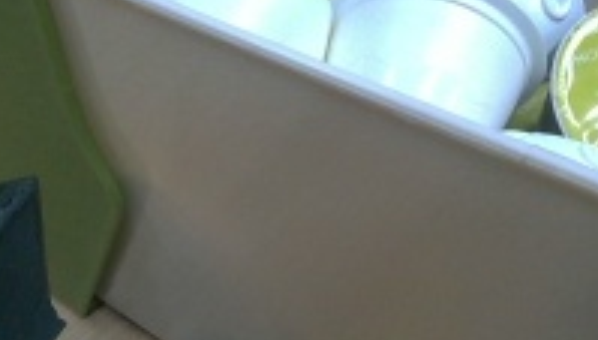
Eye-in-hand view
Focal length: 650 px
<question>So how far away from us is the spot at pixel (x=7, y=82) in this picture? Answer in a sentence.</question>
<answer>I'd estimate 5.1 inches.</answer>
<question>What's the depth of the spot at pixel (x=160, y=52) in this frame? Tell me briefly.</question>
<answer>4.1 inches, roughly.</answer>
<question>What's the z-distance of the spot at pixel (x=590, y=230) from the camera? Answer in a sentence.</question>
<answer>The spot at pixel (x=590, y=230) sits about 2.8 inches away.</answer>
